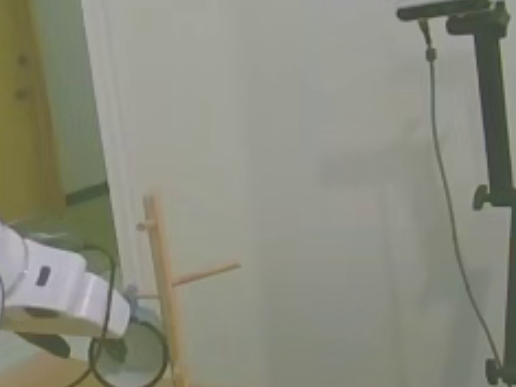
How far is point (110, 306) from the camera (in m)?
0.86
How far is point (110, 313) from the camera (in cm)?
86.3
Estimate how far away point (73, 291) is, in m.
0.83
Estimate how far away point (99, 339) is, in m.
0.93
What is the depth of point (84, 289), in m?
0.85
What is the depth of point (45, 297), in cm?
82.3
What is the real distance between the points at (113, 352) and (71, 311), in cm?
15.0
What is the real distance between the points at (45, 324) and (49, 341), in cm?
10.3
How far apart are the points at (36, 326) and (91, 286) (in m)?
0.11
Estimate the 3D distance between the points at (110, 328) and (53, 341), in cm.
16.9
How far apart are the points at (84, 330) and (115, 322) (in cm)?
4.3
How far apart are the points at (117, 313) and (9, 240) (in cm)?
13.4
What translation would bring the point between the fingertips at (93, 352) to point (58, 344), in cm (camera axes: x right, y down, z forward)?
-4.2, -1.0, 0.6
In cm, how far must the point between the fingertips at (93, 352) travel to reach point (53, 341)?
4.8
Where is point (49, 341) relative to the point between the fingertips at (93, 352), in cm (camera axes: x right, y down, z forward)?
-5.0, -1.4, -0.9
